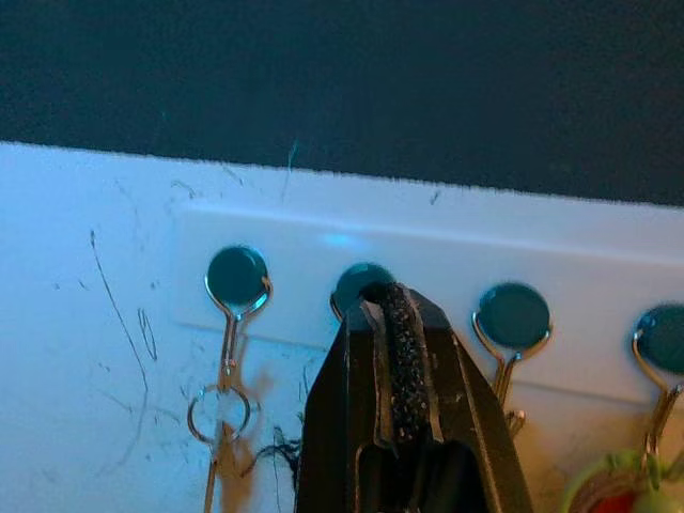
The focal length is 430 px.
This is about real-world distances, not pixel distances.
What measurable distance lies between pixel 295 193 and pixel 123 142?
0.062 m

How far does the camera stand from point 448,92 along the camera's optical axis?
0.126 meters

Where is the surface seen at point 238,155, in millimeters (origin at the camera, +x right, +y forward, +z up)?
(-32, 134, 30)

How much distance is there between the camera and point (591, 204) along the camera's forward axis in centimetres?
11.6

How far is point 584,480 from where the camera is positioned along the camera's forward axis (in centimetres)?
11.1

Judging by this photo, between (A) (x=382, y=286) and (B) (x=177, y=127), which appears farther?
(B) (x=177, y=127)

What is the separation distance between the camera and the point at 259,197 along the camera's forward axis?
0.428 feet

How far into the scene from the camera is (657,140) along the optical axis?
11.6 centimetres

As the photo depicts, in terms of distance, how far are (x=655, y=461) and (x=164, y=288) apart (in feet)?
0.471

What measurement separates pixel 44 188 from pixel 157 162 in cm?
4.3

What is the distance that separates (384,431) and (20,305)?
0.140 meters

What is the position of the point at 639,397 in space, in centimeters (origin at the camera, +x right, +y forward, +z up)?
(7.5, 10.9, -3.7)

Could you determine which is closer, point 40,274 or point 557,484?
point 557,484

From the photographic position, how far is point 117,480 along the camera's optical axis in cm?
14.0

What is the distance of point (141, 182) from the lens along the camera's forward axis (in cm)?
13.8

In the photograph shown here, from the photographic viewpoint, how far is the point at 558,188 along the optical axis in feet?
0.389

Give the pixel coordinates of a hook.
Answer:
(359, 286)
